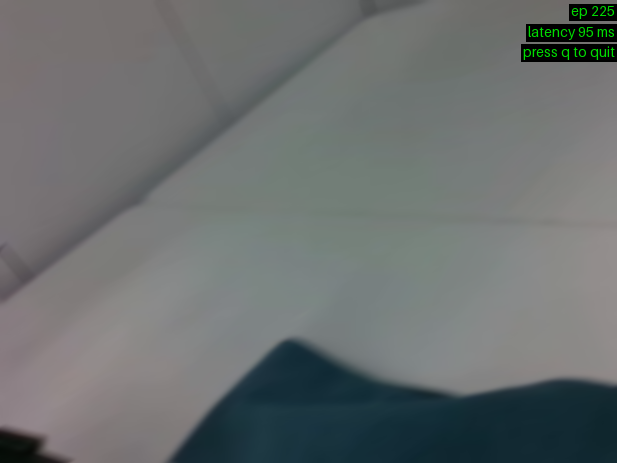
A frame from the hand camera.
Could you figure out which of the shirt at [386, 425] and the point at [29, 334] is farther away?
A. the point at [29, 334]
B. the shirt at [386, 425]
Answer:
A.
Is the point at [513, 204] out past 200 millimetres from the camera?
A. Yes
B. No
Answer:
A.
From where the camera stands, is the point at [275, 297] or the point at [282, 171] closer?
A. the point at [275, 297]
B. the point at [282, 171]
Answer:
A.
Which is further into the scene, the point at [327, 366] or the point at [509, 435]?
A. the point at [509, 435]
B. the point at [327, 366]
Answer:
B.
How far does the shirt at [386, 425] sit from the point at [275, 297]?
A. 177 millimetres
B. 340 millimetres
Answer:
A.
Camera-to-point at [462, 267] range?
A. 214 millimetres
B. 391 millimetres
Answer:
B.
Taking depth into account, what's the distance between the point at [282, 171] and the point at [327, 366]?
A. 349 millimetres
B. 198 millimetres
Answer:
A.
